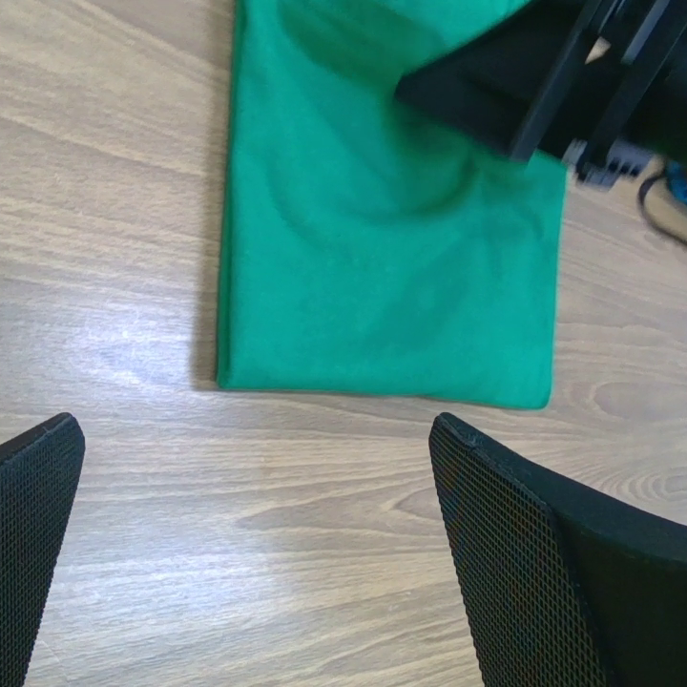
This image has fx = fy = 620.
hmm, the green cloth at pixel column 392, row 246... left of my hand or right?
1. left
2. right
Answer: 2
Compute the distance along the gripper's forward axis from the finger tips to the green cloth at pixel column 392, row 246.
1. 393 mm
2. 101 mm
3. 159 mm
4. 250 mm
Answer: 3
